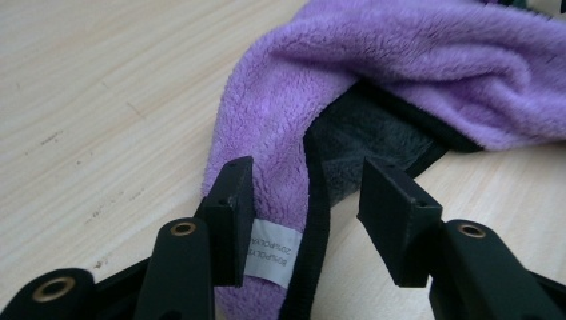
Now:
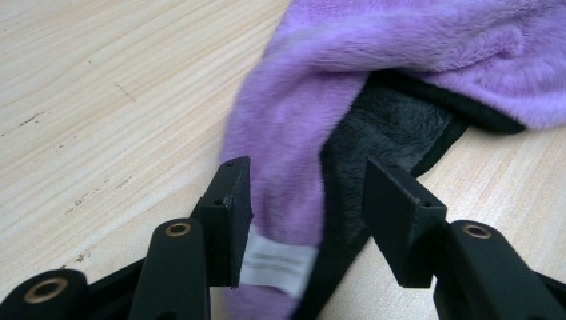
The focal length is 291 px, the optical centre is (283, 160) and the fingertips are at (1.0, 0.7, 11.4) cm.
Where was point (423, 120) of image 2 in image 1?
[408, 137]
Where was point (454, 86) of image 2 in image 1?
[433, 108]
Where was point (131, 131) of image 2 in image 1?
[142, 146]
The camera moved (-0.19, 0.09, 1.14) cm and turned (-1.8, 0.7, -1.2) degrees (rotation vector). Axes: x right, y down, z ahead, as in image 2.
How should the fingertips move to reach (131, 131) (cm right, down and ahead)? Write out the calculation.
In image 1: (142, 146)
Lens distortion: small
With the camera's turn undone = (142, 146) rotated by (1.8, -0.7, 1.2) degrees = (138, 134)
Parallax in x = 138 - 131 = 7 px, too small to triangulate
Estimated depth ≈ 15.0 cm
Right of the camera = (x - centre x) × depth / focal length = (131 - 283) × 15.0 / 291 = -7.8 cm
Down from the camera = (y - centre y) × depth / focal length = (131 - 160) × 15.0 / 291 = -1.5 cm
Offset = (right, down, depth) - fingertips = (-7.8, -1.5, 15.0) - (1.0, 0.7, 11.4) = (-8.8, -2.2, 3.6) cm
Between the fingers? no
